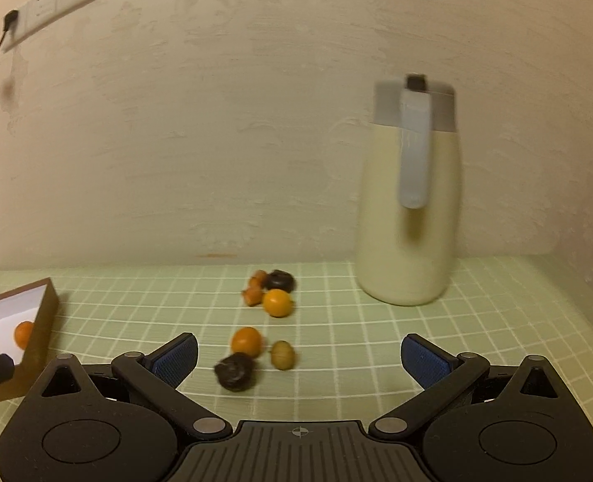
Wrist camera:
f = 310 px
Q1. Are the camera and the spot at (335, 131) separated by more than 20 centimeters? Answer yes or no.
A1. Yes.

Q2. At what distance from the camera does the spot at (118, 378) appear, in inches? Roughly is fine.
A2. 3

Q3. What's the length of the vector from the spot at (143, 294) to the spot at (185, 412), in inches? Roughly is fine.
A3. 16

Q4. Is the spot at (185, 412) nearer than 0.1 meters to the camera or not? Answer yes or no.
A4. Yes.

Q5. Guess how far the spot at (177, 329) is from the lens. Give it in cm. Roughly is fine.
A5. 35

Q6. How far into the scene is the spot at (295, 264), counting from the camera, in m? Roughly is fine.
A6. 0.48

